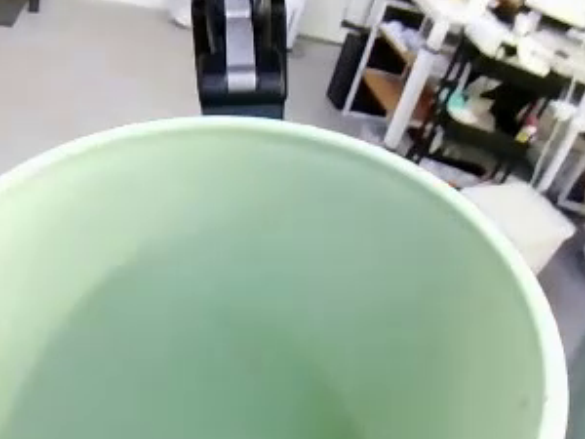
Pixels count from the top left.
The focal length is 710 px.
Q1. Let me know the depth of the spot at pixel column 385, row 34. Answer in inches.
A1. 119.3 inches

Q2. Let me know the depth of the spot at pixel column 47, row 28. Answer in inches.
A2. 125.3 inches

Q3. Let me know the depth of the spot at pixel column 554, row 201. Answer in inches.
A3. 122.4 inches

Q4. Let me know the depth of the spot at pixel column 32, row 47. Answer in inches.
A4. 116.1 inches

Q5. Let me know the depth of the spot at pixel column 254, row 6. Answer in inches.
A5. 9.1 inches

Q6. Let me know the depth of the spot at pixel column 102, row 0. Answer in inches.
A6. 143.9 inches

